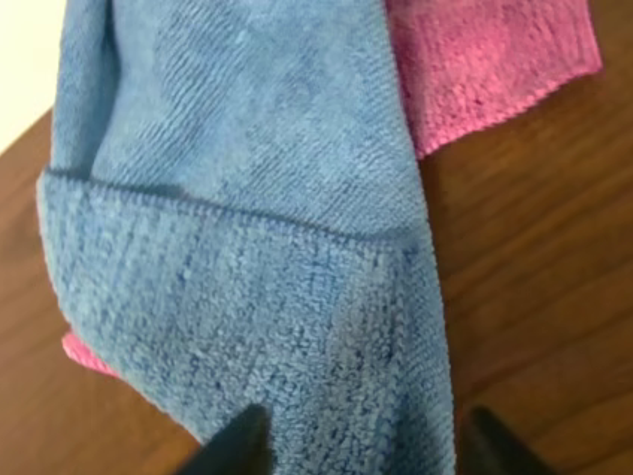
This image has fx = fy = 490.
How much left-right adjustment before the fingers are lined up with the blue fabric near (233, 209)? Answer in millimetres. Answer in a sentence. The off-center distance of the blue fabric near (233, 209) from the gripper centerline is 38 mm left.
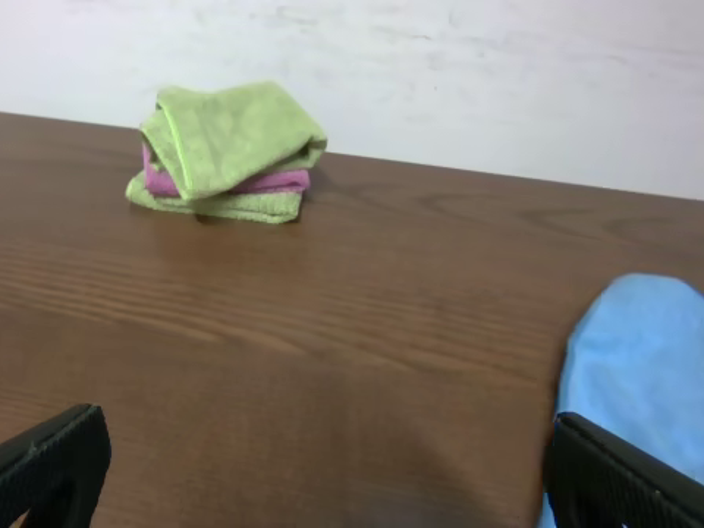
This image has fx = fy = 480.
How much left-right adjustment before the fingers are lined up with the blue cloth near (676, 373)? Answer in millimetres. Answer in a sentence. The off-center distance of the blue cloth near (676, 373) from the gripper centerline is 257 mm right.
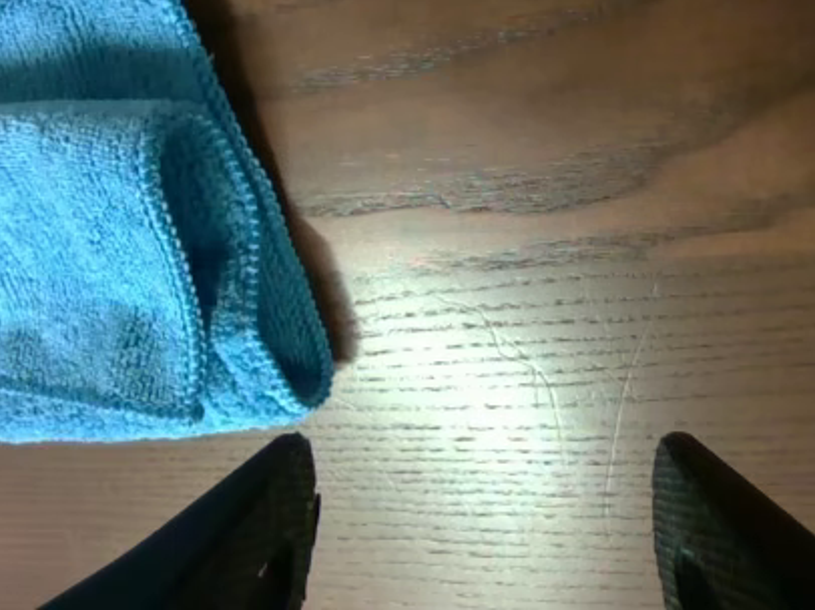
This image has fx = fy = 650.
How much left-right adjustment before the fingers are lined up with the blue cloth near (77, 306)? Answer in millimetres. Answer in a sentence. The off-center distance of the blue cloth near (77, 306) from the gripper centerline is 103 mm left.
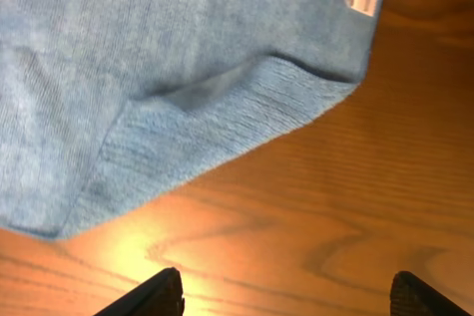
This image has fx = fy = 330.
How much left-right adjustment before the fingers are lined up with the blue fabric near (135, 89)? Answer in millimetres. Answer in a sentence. The off-center distance of the blue fabric near (135, 89) from the gripper centerline is 127 mm left.
